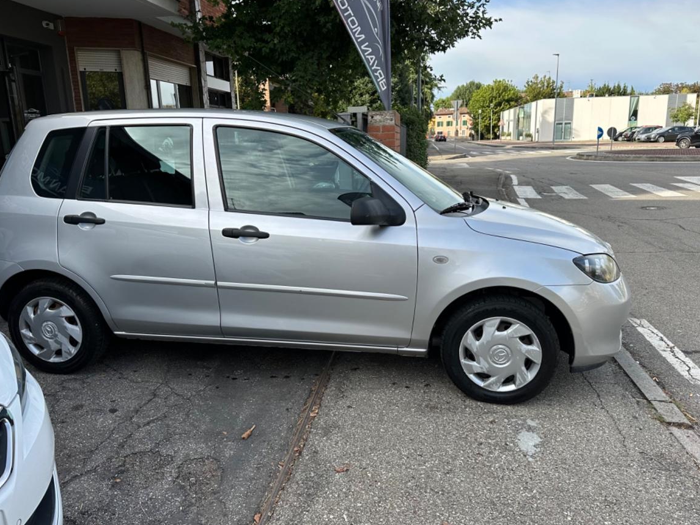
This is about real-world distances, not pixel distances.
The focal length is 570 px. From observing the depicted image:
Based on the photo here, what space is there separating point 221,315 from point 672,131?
168ft

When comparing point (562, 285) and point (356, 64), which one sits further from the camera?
point (356, 64)

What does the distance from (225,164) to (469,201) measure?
5.66ft

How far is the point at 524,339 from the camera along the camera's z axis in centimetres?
340

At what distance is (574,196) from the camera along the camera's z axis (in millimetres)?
14599

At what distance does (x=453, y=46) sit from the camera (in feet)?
32.9

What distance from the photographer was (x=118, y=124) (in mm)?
3823

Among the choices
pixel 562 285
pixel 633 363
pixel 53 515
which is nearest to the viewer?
pixel 53 515

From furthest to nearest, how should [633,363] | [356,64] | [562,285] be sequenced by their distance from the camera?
[356,64], [633,363], [562,285]

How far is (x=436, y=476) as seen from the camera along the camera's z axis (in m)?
2.84

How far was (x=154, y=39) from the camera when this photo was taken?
1281 centimetres

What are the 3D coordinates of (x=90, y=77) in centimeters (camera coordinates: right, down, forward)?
(-543, -386, 1183)

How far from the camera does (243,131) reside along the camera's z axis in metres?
3.65

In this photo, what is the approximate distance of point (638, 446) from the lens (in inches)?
122

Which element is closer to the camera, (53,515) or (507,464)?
(53,515)

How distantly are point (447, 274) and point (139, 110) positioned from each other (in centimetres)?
242

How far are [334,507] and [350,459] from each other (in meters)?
0.39

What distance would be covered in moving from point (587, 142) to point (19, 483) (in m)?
68.9

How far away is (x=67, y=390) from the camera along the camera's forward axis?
12.5 feet

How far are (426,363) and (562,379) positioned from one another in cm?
94

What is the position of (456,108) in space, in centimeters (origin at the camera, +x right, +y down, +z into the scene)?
(773, -1119, 4113)

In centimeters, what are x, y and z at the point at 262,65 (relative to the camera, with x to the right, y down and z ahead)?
(-144, -324, 931)

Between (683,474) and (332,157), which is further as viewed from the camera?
(332,157)
